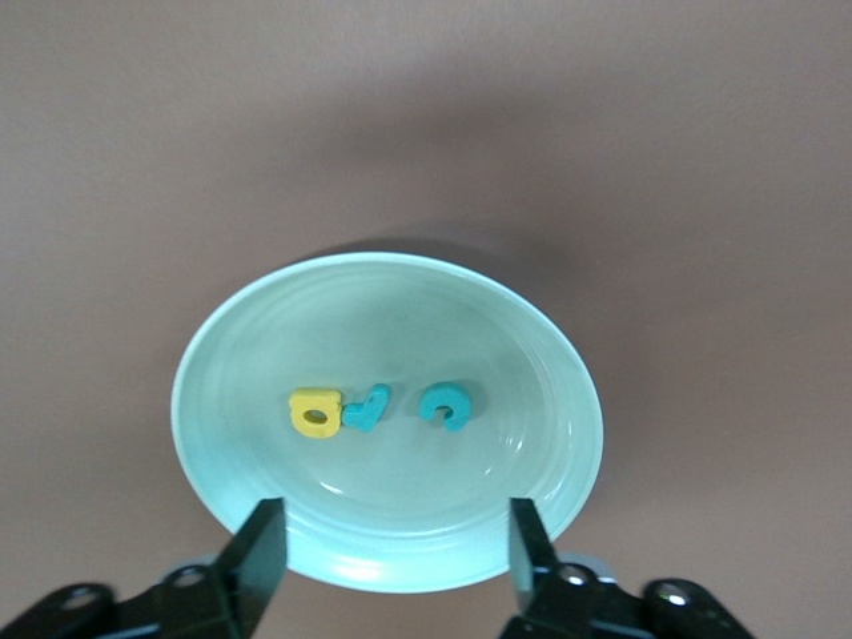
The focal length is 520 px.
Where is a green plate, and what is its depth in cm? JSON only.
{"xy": [400, 320], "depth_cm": 22.6}
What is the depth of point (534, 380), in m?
0.23
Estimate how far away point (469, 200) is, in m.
0.21
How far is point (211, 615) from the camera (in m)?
0.09
